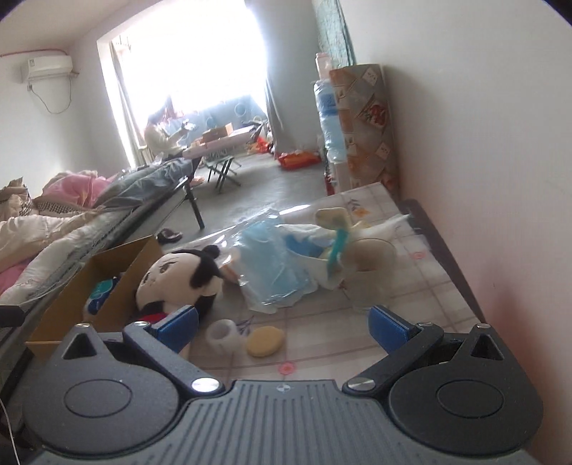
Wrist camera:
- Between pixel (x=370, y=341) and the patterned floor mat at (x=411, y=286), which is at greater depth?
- the patterned floor mat at (x=411, y=286)
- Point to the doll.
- (x=179, y=279)
